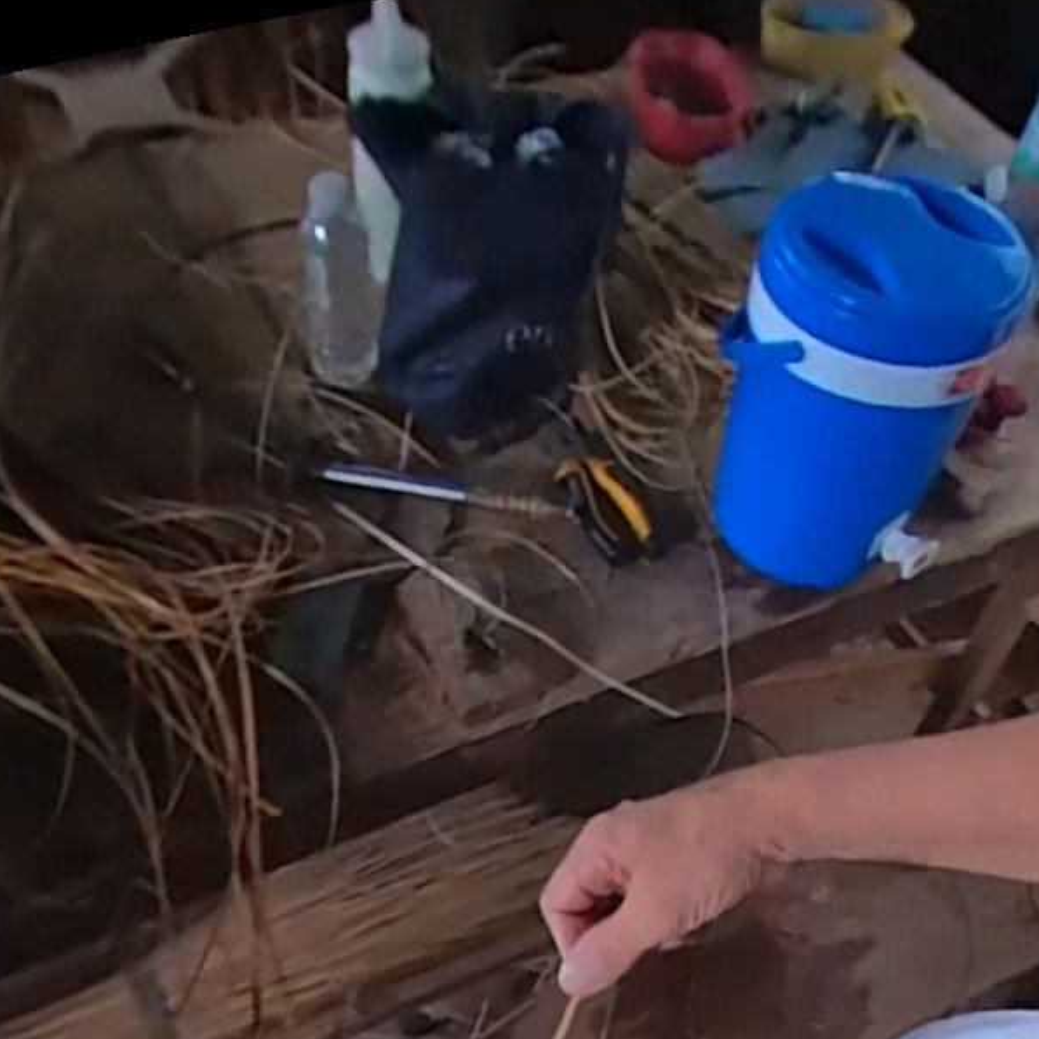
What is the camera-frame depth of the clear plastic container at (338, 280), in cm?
90.6
